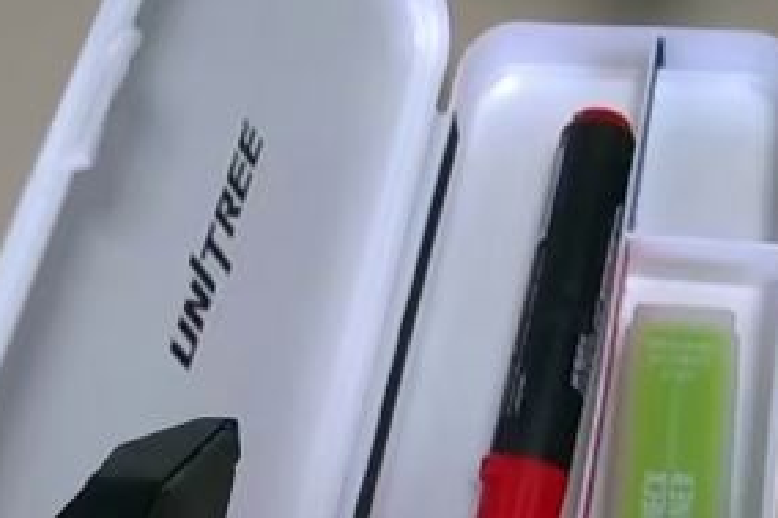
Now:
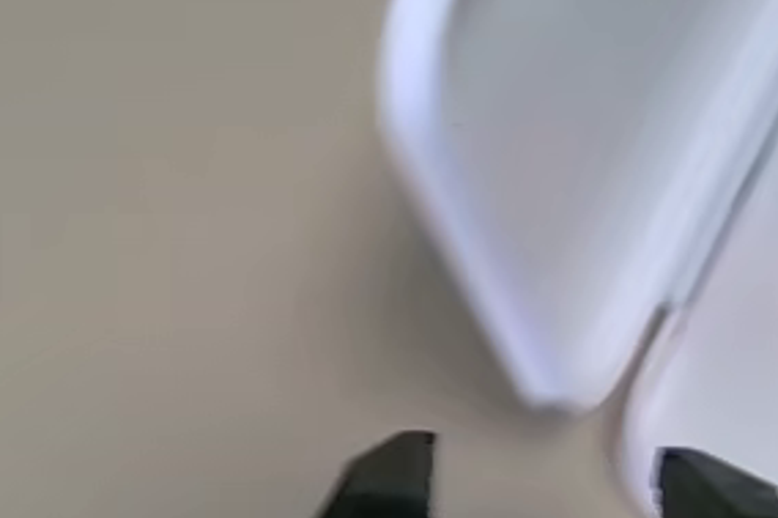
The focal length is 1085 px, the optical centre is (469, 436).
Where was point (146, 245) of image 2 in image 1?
out of view
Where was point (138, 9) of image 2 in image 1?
out of view
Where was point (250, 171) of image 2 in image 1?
out of view
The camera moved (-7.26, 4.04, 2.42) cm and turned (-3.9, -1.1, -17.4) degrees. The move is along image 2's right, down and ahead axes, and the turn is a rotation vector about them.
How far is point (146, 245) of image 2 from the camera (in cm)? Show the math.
In image 1: out of view, so can't triangulate
Depth ≈ 22.1 cm
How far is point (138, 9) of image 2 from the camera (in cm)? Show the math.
In image 1: out of view, so can't triangulate
Depth ≈ 24.6 cm
